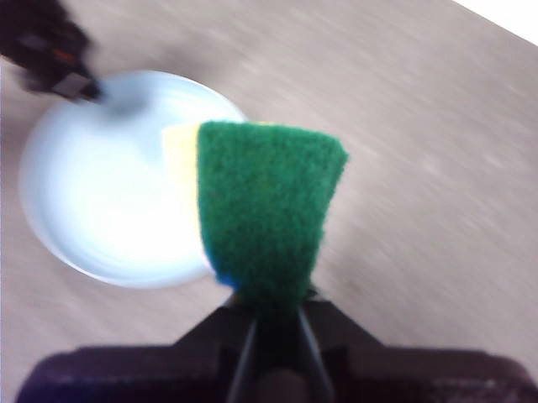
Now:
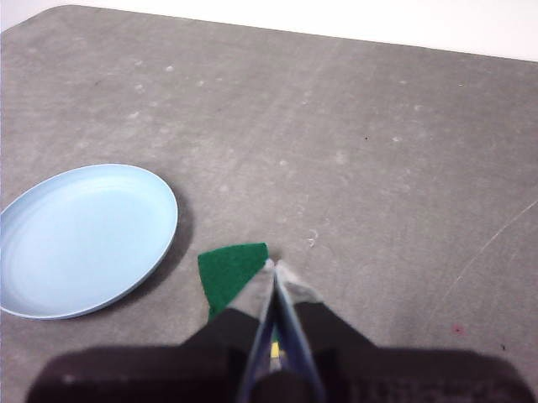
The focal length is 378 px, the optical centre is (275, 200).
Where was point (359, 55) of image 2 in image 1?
[472, 33]
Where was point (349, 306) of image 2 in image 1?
[409, 339]
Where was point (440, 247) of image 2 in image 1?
[507, 300]
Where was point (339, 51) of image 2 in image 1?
[451, 19]
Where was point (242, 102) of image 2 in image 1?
[336, 52]
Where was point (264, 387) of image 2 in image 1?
on the gripper
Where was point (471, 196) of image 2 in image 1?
out of view
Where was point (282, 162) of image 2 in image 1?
[368, 148]
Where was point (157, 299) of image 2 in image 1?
hidden
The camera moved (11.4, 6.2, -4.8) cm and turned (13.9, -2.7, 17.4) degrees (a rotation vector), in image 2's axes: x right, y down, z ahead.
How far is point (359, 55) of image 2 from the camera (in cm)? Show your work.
Same point in image 1: (472, 33)
Lens distortion: small
Without the rotation = (472, 33) rotated by (-13.9, 2.7, -17.4) degrees = (434, 81)
Parallax in x = 434 - 359 = 75 px
Pixels from centre = 434 - 275 = 159 px
Depth = (focal length * move right - pixels from centre * move ahead) / parallax = (378 * 11.4 - 159 * (-4.8)) / 75 = (4309.2 - (-763.2)) / 75 = 5072.4 / 75 = 67.6 cm
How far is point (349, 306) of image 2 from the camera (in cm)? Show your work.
Same point in image 1: (409, 339)
Lens distortion: small
Without the rotation = (409, 339) rotated by (-13.9, 2.7, -17.4) degrees = (502, 399)
Parallax in x = 502 - 349 = 153 px
Pixels from centre = 502 - 275 = 227 px
Depth = (focal length * move right - pixels from centre * move ahead) / parallax = (378 * 11.4 - 227 * (-4.8)) / 153 = (4309.2 - (-1089.6)) / 153 = 5398.8 / 153 = 35.3 cm
